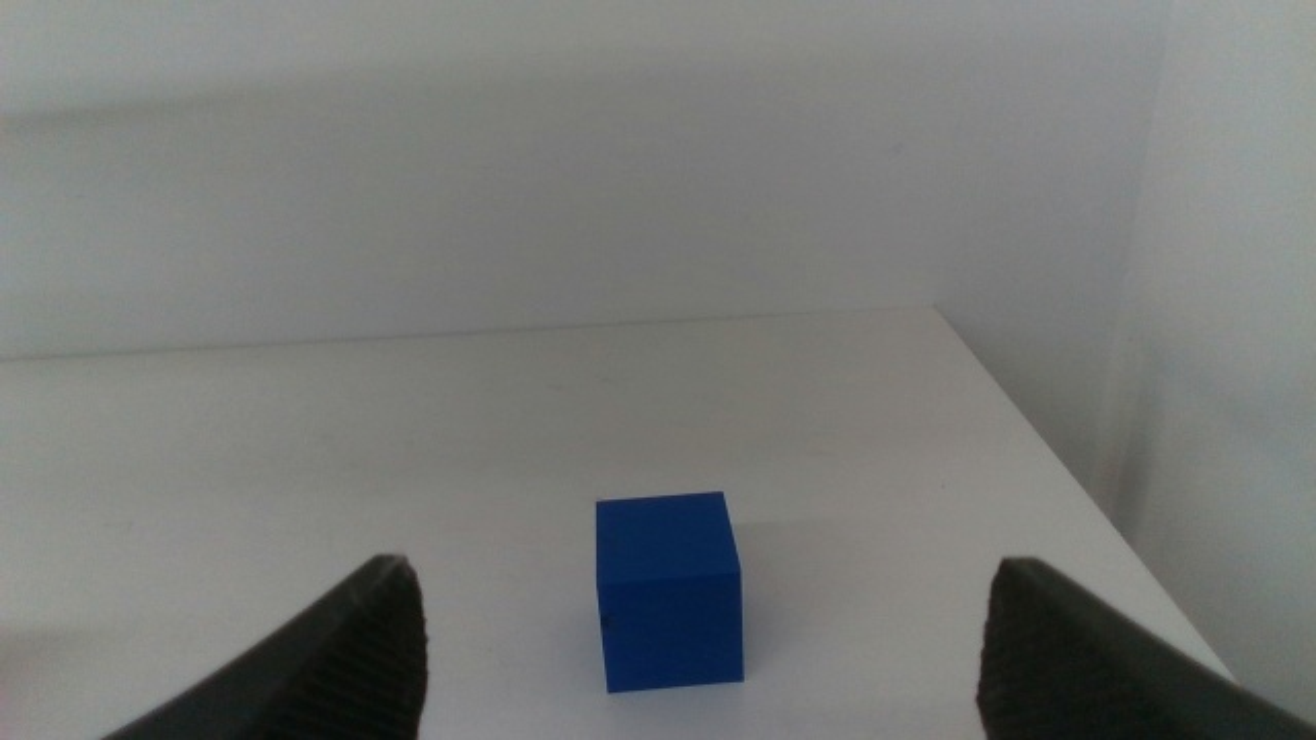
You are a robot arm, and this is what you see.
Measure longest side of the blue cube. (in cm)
6.7 cm.
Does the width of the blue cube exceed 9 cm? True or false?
false
